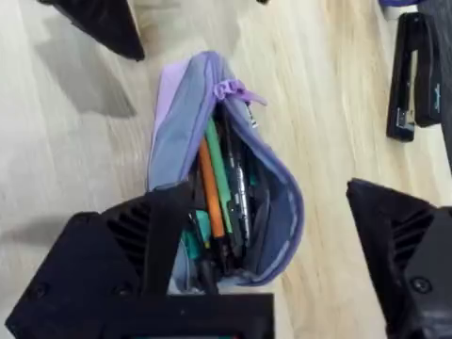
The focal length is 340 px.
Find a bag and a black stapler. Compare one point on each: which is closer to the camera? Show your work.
Bag: at (201, 92), depth ≈ 26.2 cm
Black stapler: at (415, 97), depth ≈ 44.0 cm
Depths: 26.2 < 44.0
Closer: bag
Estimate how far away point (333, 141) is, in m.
0.424
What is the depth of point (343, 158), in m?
0.429
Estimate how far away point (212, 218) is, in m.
0.310
